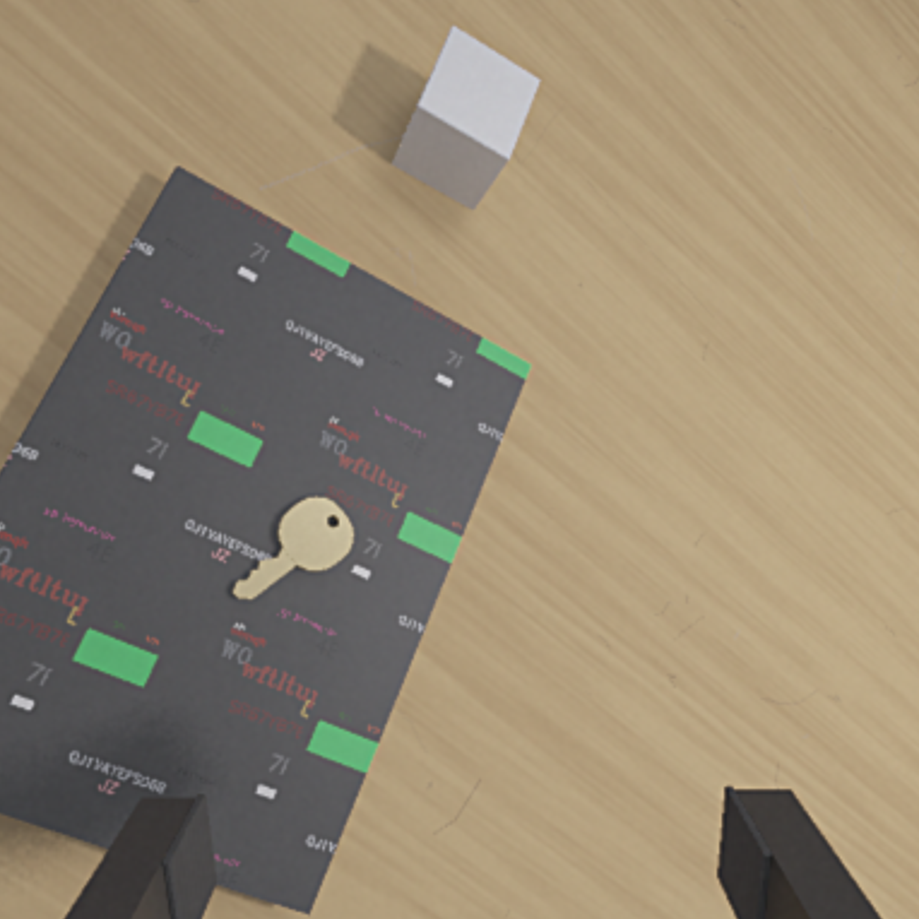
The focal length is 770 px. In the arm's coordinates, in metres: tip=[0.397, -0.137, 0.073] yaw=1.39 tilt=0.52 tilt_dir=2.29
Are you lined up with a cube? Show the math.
Cube: at (465, 119)
Going straight down, the gripper lands at: (344, 747)
Error right in the picture ≈ 0.035 m
Error up in the picture ≈ 0.198 m
Picture right, in the arm's axes = (cos(yaw), sin(yaw)) = (cos(1.39), sin(1.39)) = (0.180, 0.984)
Picture up, in the arm's axes = (-sin(yaw), cos(yaw)) = (-0.984, 0.180)
Move = error right × picture right + error up × picture up = 0.035 × (0.180, 0.984) + 0.198 × (-0.984, 0.180) = (-0.189, 0.070) m
Target = tip + move = (0.397, -0.137) + (-0.189, 0.070) = (0.208, -0.067) m
Distance to move = √((-0.189)² + 0.070²) = 0.202 m
Lined up (within 0.02 m)? 0.202 ≥ 0.02, so no
